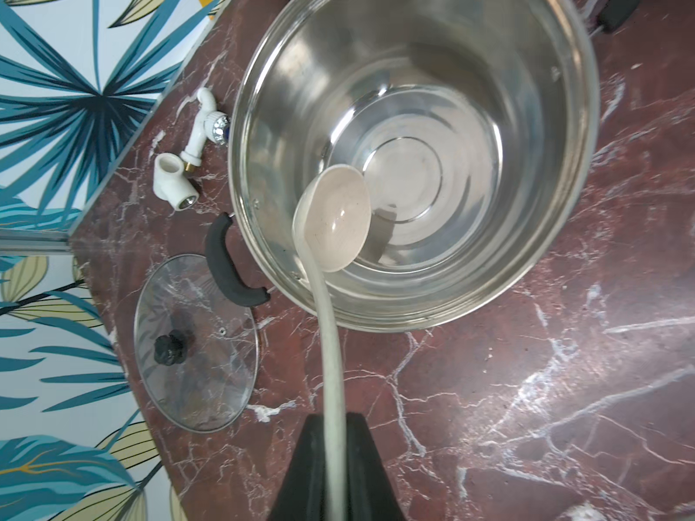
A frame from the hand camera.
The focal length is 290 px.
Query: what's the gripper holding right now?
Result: the handle of a pale ladle
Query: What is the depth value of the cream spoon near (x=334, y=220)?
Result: 10.2 inches
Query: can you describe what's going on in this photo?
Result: a shiny metal pot sits on a reddish-brown marbled surface, with a pale ladle held over it by a dark gripper. to the left there's a clear lid with a black knob and a couple of white plumbing-like fittings, one of them looking like a small tap. along the left edge is a white covering with a blue and yellow leaf pattern.
